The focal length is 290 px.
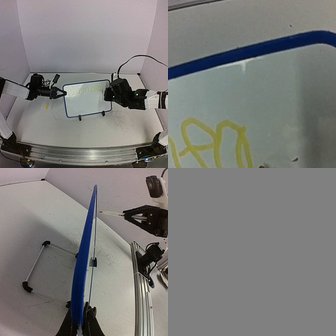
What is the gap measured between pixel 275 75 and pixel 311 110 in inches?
0.98

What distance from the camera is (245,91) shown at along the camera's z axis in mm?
142

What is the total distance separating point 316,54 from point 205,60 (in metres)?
0.052

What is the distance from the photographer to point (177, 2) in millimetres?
620

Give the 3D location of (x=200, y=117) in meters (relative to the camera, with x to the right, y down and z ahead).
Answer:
(-0.027, 0.017, 0.150)

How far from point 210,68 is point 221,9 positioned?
1.338 ft

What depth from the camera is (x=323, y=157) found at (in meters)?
0.146

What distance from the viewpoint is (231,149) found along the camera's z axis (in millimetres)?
152

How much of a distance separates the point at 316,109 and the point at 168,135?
81 millimetres

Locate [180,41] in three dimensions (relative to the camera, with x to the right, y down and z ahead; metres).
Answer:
(-0.125, -0.076, 0.501)

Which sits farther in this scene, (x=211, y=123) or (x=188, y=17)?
(x=188, y=17)

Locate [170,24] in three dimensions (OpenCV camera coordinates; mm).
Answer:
(-158, -118, 549)

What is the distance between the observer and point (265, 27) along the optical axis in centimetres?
45.8

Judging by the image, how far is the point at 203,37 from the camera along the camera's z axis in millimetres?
486

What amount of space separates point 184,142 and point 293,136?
0.195ft

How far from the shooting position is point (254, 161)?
0.153 m

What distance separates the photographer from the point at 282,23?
1.488ft

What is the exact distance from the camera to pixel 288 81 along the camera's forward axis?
137 mm

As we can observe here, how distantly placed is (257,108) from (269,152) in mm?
25

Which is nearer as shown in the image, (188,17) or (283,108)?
(283,108)
